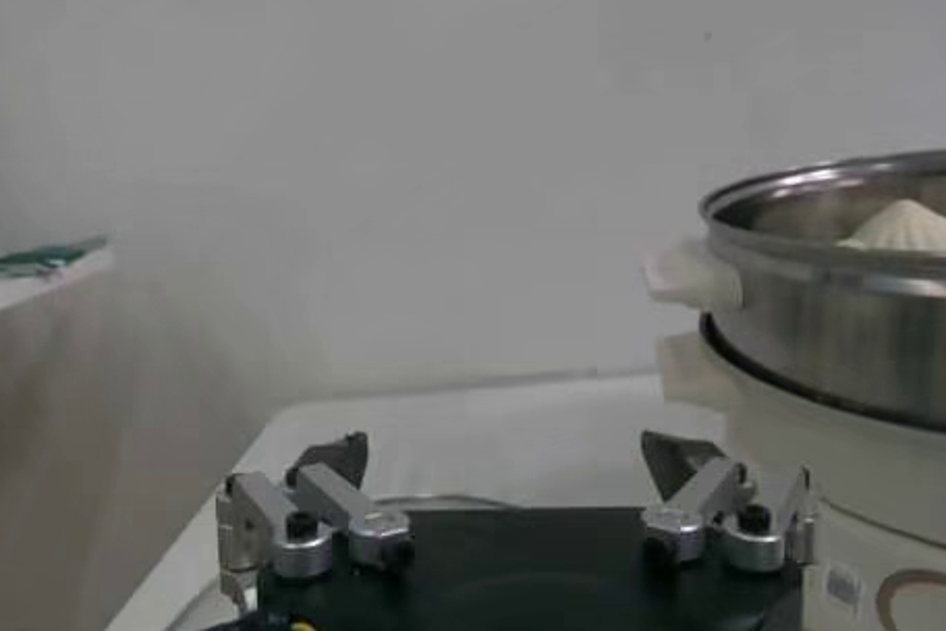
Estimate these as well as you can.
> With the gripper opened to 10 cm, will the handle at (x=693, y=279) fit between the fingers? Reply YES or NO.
YES
